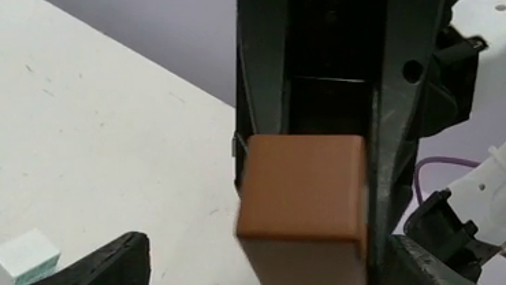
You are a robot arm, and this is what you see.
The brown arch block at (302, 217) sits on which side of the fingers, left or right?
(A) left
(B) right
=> (B) right
